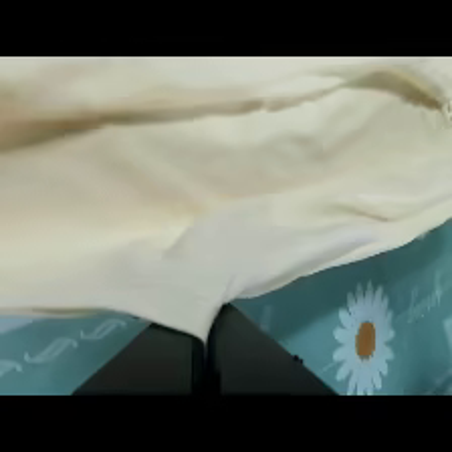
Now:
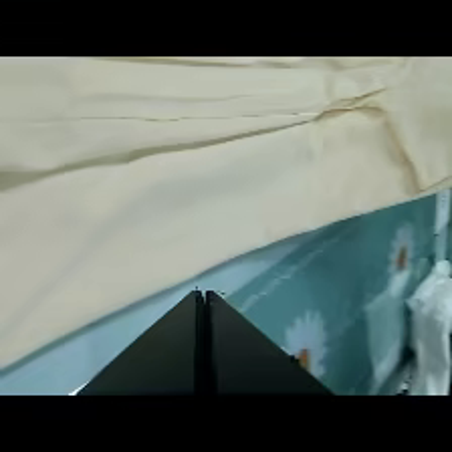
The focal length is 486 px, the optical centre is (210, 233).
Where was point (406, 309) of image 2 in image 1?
out of view
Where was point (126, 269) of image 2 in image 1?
[185, 182]
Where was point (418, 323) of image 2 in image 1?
out of view
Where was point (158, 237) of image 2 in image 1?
[215, 163]
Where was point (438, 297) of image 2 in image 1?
out of view
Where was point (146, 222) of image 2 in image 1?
[205, 148]
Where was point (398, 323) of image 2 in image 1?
out of view
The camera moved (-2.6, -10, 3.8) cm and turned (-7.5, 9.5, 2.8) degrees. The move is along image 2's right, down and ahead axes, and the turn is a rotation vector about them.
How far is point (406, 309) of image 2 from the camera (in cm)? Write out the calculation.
In image 1: out of view, so can't triangulate
Estimated depth ≈ 75.2 cm
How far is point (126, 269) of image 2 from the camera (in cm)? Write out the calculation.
In image 1: (185, 182)
Lens distortion: small
With the camera's turn undone = (185, 182) rotated by (7.5, -9.5, -2.8) degrees = (97, 118)
Disparity in y = 118 − 269 = -151 px
Pixels from centre = 118 − 233 = -115 px
Depth = (focal length × move down − pixels from centre × move ahead) ÷ disparity = (486 × (-10) − (-115) × 3.8) ÷ (-151) = (-4860 − (-437)) ÷ (-151) = -4423 ÷ (-151) = 29.3 cm
